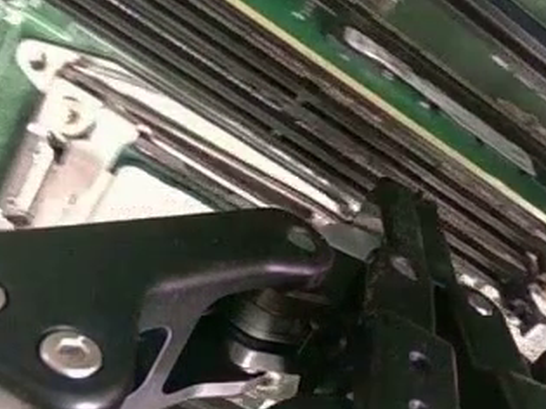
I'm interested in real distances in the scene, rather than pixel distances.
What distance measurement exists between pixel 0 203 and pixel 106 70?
0.050 m

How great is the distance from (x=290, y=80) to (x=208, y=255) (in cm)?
7.1

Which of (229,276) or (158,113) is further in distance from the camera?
(158,113)

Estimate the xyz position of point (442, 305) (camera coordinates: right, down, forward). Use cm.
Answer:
(3.0, 1.8, 11.7)

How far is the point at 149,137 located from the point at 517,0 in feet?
0.294

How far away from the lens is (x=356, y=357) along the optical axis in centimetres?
9.2

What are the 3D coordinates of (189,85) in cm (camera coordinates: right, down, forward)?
(-1.9, -2.7, 16.3)

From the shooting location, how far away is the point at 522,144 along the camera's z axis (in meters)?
0.158

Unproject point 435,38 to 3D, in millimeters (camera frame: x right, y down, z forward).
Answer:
(36, -36, 150)

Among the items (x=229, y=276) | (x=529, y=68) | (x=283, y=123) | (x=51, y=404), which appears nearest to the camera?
(x=51, y=404)

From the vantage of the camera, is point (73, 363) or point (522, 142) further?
point (522, 142)

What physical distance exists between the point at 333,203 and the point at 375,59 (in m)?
0.041

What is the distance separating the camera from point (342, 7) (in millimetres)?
149

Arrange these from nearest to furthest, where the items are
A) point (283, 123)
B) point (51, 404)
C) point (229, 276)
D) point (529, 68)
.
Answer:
point (51, 404) → point (229, 276) → point (529, 68) → point (283, 123)

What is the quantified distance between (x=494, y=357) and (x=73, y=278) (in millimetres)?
64

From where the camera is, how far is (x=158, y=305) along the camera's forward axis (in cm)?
8.9

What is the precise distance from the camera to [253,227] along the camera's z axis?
0.356 ft

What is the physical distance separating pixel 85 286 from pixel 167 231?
0.019 m

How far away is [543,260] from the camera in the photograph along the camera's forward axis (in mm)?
166

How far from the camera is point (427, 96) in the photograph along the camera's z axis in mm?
153

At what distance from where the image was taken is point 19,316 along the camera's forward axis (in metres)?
0.074

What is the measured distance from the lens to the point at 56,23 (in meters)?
0.165

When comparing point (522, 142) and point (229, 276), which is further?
point (522, 142)
